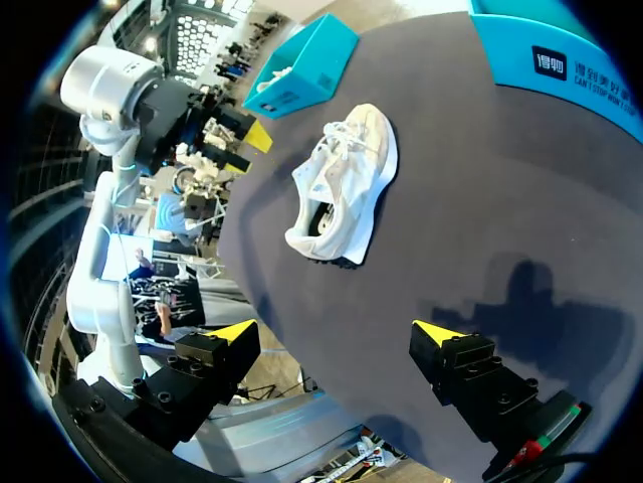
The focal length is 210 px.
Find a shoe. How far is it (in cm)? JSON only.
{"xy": [349, 168], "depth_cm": 27.3}
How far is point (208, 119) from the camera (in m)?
0.18
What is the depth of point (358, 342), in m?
0.33
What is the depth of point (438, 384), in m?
0.07
